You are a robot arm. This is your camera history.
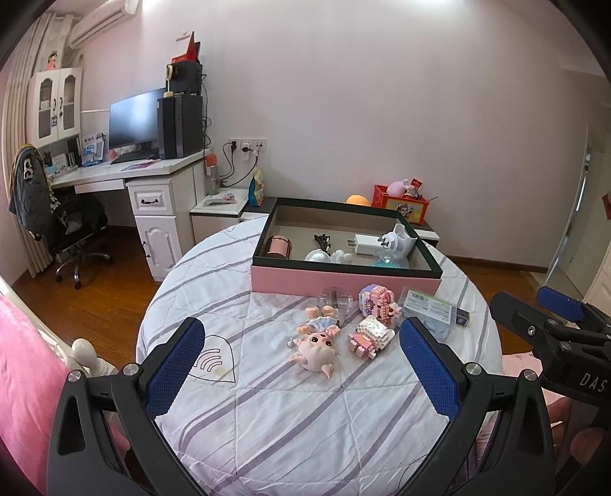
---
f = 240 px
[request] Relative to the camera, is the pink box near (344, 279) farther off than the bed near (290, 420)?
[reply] yep
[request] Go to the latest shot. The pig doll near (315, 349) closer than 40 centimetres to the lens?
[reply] yep
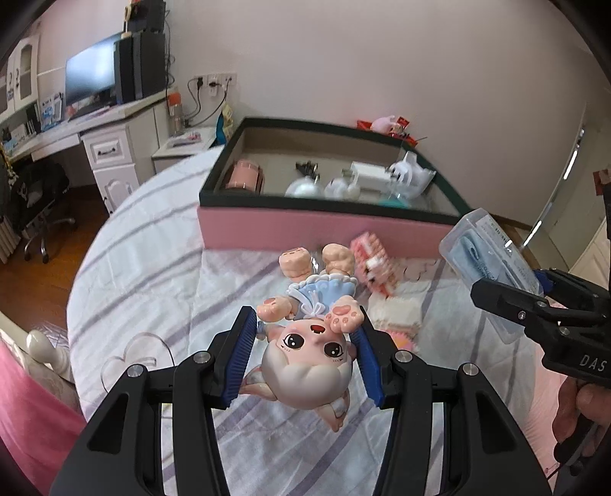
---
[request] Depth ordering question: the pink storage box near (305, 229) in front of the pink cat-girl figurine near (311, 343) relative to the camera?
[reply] nope
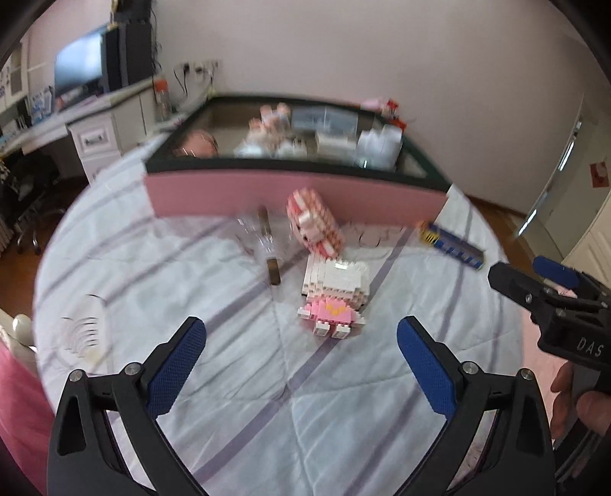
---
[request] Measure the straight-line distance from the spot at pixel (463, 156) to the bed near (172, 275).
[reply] 208.9 centimetres
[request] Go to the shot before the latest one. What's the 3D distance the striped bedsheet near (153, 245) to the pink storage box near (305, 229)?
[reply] 14.7 centimetres
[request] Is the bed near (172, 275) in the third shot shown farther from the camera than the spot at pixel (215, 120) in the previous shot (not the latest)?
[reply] nope
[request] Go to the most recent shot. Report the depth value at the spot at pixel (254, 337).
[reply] 13.3 centimetres
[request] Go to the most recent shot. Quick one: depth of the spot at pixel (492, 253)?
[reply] 21.9 centimetres
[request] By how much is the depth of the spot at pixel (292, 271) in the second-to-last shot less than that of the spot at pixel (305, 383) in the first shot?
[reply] 10.8 centimetres
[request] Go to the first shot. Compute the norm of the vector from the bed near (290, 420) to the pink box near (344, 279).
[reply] 19.4 centimetres
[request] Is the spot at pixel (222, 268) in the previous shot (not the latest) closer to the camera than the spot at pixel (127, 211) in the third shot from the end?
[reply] yep
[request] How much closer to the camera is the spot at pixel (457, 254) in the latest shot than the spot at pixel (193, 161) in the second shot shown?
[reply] 12.1 centimetres
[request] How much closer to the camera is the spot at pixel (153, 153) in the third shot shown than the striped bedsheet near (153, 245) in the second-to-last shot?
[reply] 3.4 centimetres
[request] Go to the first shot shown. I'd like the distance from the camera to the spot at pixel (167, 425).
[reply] 16.0 centimetres
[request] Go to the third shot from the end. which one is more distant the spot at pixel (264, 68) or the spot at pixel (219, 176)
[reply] the spot at pixel (219, 176)
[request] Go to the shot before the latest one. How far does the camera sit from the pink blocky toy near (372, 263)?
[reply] 16.1 centimetres
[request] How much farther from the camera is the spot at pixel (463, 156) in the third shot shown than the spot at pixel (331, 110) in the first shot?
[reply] 20.8 centimetres
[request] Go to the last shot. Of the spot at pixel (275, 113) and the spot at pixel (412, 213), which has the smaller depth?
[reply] the spot at pixel (412, 213)
